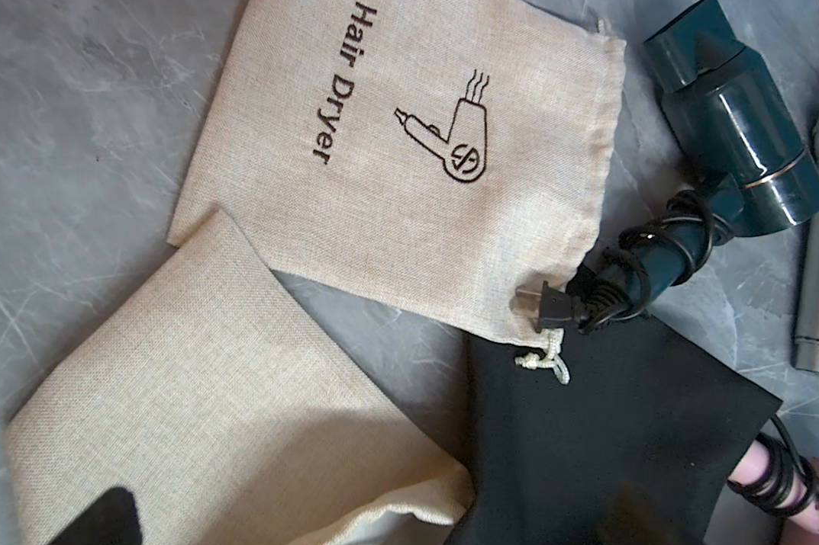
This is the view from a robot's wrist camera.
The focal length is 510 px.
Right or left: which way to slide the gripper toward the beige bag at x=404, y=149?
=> right
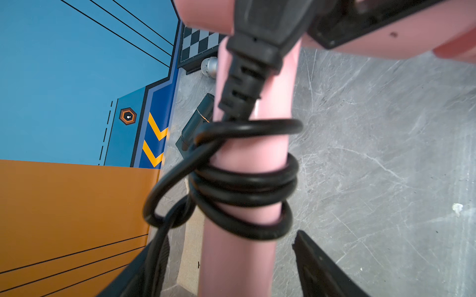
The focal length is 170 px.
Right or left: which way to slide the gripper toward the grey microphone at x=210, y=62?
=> left
